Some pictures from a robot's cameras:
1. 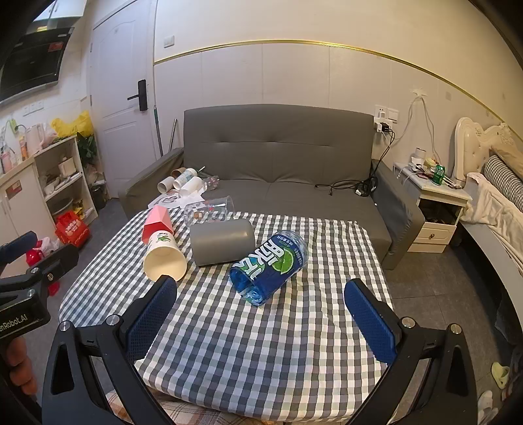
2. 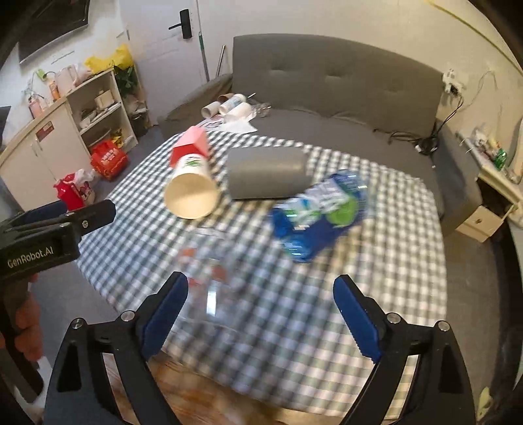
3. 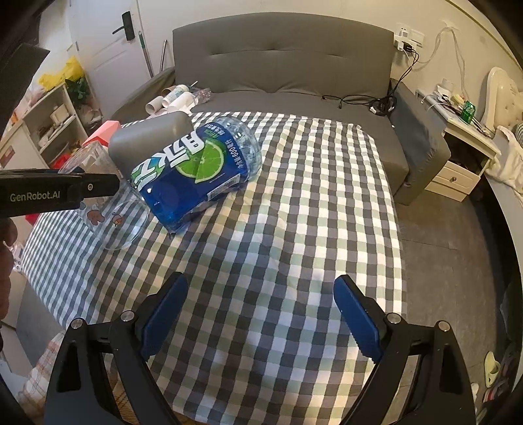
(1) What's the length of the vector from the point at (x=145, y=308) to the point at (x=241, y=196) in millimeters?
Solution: 145 mm
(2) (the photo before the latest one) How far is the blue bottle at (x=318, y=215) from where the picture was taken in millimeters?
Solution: 179 mm
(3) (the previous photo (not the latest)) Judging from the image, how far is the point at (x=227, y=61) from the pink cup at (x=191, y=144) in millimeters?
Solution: 1157 mm
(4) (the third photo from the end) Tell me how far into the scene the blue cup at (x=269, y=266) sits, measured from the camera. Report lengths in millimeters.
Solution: 252 mm
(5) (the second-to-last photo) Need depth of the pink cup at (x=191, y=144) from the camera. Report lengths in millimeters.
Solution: 286 mm
